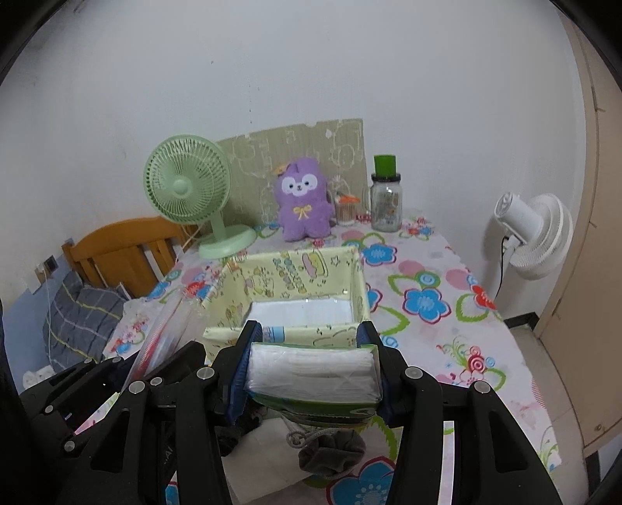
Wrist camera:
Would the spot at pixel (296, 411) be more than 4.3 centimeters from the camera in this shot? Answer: Yes
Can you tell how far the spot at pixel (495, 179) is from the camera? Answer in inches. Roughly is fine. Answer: 23 inches
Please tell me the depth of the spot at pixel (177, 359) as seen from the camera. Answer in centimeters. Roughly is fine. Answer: 11 centimeters
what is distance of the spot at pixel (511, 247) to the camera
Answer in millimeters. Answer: 537 millimeters
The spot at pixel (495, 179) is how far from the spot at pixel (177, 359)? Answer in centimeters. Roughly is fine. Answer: 91 centimeters
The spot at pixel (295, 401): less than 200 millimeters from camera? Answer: Yes
